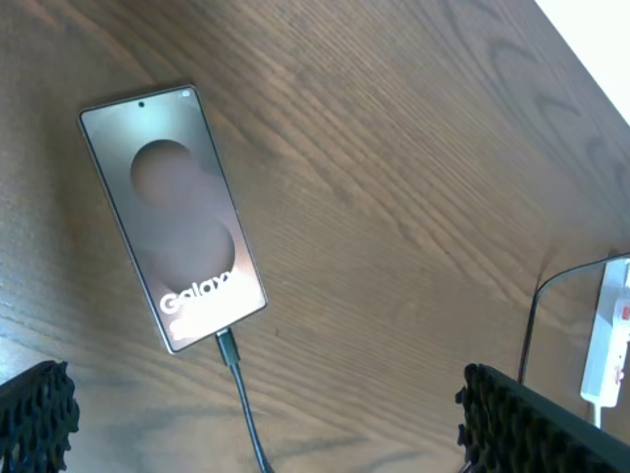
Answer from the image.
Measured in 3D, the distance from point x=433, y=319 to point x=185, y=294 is 10.2 inches.
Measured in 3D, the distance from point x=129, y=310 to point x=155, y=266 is 1.3 inches.
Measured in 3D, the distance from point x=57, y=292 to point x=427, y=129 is 13.6 inches.
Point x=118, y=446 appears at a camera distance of 10.2 inches.
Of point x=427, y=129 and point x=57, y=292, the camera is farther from point x=427, y=129.
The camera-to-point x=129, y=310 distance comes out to 10.3 inches.
